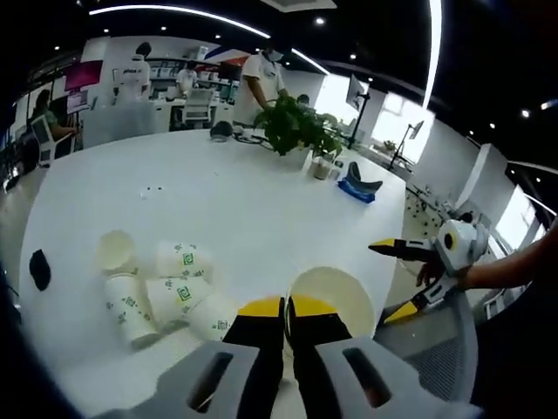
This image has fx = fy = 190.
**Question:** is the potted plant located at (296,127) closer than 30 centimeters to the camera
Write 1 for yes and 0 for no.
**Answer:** 0

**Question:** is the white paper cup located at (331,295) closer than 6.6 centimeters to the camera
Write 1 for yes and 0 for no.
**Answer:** 0

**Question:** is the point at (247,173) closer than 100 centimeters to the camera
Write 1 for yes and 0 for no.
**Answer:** 1

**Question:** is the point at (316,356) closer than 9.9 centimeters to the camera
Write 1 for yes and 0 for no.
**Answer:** 1

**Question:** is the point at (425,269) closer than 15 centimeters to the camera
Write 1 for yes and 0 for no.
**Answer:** 0

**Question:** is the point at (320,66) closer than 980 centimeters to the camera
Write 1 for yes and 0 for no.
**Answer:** 1

